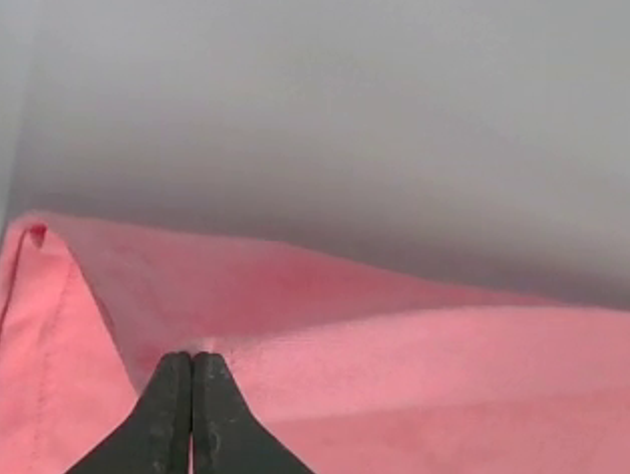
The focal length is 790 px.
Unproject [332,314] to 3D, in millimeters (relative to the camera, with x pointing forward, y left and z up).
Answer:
(287, -6, -28)

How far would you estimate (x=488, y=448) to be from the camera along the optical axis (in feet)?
1.189

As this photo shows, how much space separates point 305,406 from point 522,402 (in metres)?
0.124

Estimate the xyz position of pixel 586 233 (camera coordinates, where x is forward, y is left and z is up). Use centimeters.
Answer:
(38.5, -12.4, 0.1)

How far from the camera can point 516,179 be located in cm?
35.0

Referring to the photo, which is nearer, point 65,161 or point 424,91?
point 65,161

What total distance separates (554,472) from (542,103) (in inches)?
7.11

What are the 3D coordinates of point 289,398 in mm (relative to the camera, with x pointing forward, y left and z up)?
(282, 9, -58)

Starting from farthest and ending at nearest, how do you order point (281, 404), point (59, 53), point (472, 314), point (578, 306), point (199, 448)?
point (578, 306), point (472, 314), point (281, 404), point (59, 53), point (199, 448)

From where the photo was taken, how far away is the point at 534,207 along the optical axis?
1.180 feet

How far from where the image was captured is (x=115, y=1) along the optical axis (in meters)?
0.231

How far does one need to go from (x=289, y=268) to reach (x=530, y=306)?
0.140 metres

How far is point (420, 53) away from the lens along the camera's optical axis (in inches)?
12.04

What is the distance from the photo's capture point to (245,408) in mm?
113

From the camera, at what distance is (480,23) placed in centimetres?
32.1

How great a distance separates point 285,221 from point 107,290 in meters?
0.075

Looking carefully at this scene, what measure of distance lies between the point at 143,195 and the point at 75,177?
0.078 feet

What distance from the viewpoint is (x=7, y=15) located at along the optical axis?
0.213 meters

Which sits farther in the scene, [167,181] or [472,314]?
[472,314]

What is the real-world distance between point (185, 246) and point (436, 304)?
11.4cm

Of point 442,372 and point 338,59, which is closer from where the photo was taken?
point 338,59

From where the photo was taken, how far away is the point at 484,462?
363 millimetres

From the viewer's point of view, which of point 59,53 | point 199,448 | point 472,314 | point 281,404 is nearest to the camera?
point 199,448
